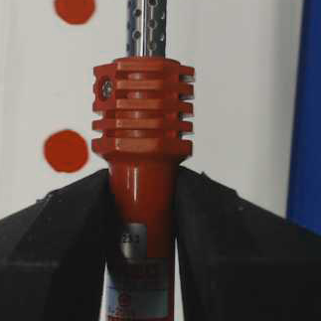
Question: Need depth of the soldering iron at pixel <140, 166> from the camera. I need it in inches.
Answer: 6 inches or so.

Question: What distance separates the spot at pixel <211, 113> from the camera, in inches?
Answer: The depth is 12 inches.

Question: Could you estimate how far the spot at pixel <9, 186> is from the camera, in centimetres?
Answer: It's 28 centimetres away.

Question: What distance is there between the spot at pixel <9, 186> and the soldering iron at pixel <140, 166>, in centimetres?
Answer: Just about 15 centimetres.

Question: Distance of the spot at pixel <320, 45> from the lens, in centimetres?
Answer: Roughly 32 centimetres.

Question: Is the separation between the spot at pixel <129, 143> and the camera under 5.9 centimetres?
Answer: no

